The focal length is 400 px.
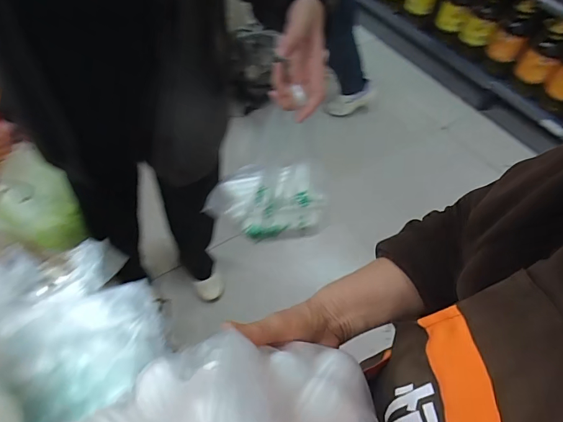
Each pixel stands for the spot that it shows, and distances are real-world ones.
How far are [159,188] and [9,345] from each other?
0.591 meters

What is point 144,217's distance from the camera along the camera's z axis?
1235 mm

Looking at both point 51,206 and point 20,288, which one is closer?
point 20,288

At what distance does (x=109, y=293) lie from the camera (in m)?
0.527

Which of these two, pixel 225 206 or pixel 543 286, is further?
pixel 225 206

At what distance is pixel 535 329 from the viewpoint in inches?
8.64

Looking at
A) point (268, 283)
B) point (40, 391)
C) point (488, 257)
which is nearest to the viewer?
point (488, 257)

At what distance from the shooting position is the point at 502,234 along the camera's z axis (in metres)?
0.259

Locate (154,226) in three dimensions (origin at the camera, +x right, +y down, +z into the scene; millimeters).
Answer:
(-408, 51, 1276)

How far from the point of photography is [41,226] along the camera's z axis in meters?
1.015

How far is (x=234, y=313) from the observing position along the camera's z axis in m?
1.587

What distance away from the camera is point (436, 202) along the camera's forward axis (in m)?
2.332

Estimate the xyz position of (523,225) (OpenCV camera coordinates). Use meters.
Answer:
(0.153, 0.009, 0.252)

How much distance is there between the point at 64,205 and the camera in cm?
104.7

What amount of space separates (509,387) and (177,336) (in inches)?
52.74

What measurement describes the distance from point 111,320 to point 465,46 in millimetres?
2627

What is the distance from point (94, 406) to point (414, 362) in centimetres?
41.0

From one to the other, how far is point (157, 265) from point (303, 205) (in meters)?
1.103

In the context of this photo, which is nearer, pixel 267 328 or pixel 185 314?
pixel 267 328

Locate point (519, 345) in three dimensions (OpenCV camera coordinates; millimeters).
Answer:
(134, 76, 224)

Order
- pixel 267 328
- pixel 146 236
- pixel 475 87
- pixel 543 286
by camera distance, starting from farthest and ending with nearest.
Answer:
pixel 475 87
pixel 146 236
pixel 267 328
pixel 543 286

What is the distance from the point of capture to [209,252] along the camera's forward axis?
1505 millimetres

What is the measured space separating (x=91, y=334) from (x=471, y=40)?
8.767ft
